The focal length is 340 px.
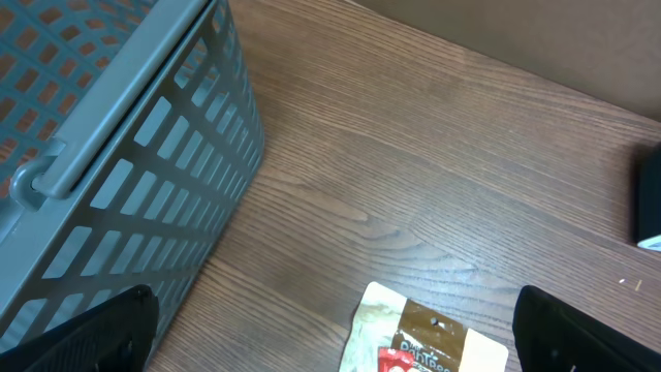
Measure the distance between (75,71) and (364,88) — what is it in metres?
0.320

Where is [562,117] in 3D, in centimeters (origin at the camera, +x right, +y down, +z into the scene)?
(28.4, -8.6, 41.0)

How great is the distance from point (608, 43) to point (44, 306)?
0.507 meters

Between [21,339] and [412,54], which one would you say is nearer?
[21,339]

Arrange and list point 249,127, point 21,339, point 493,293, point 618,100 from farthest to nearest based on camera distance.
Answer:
point 618,100 → point 493,293 → point 249,127 → point 21,339

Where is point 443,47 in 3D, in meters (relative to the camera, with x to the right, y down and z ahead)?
(0.147, -0.185, 0.440)

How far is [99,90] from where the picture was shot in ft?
0.467

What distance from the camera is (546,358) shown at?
0.078 metres

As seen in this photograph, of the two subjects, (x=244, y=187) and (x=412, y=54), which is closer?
(x=244, y=187)

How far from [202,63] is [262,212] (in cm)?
22.6

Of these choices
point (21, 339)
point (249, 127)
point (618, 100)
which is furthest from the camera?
point (618, 100)

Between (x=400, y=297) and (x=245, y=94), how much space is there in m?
0.260

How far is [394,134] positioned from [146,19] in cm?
30.6

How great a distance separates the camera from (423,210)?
389 millimetres

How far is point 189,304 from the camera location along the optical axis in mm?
372

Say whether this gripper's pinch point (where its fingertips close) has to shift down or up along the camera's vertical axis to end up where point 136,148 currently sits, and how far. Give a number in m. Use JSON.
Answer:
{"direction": "up", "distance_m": 0.054}

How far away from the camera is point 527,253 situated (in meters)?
0.372

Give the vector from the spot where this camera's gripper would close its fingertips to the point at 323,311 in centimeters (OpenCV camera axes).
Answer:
(-0.8, 10.2, 27.0)

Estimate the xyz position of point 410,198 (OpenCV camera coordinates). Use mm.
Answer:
(92, 14, 392)

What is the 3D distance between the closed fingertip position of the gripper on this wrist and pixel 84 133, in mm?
121

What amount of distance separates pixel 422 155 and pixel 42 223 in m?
0.357

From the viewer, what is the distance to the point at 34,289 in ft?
0.472

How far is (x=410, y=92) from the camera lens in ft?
1.397

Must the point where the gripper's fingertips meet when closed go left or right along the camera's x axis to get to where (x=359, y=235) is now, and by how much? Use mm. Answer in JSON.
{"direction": "right", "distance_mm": 33}

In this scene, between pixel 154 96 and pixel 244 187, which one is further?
pixel 244 187

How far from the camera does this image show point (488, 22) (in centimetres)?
39.5

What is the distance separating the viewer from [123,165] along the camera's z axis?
17.9 centimetres
